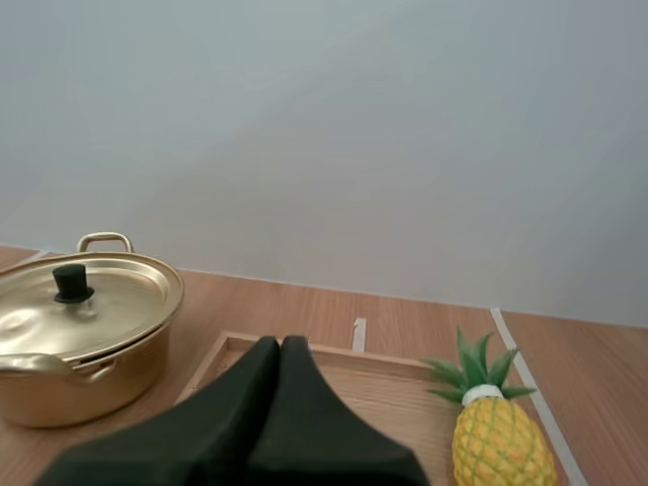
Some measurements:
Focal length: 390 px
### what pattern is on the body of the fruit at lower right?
criss-cross diamond pattern

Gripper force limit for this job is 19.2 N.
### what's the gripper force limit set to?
19.2 N

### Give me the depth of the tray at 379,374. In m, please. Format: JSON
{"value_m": 0.356}

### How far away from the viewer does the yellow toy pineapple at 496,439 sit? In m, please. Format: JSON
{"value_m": 0.230}

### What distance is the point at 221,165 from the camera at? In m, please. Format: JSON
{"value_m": 0.467}

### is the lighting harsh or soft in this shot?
soft and fairly dim

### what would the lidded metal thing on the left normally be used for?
cooking food, like soup or noodles

